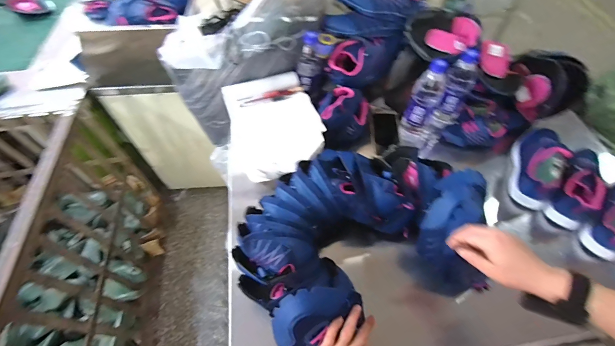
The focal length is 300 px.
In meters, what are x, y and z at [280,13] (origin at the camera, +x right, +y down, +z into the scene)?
(-0.061, -0.362, 0.674)

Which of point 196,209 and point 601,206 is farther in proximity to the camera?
point 196,209

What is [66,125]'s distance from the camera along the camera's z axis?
0.836 metres

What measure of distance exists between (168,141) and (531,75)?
1.258 m

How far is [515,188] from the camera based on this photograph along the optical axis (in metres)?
0.696

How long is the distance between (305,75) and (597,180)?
0.708 metres

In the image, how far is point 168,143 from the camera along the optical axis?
1.247m

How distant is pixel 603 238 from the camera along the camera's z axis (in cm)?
60.3

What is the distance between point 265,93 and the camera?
2.565 ft

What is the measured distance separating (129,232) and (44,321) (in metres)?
0.512

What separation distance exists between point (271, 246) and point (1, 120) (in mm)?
1000

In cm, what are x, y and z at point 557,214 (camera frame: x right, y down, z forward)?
(55.9, 9.2, 66.1)

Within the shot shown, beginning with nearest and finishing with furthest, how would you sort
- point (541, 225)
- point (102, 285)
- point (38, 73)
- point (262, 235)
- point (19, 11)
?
1. point (262, 235)
2. point (541, 225)
3. point (102, 285)
4. point (38, 73)
5. point (19, 11)

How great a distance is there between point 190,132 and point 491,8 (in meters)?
1.242

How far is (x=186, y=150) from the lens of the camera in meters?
1.280

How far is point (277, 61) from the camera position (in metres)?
0.760

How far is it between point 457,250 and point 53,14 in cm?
189.5

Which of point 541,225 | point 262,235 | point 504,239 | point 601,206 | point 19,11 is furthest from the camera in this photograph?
point 19,11

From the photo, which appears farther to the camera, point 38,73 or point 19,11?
point 19,11

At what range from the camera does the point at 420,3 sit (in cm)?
75.5

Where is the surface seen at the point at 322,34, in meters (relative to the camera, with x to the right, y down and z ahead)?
(0.038, -0.345, 0.739)

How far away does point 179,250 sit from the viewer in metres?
1.450

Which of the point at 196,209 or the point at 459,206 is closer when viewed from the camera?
the point at 459,206
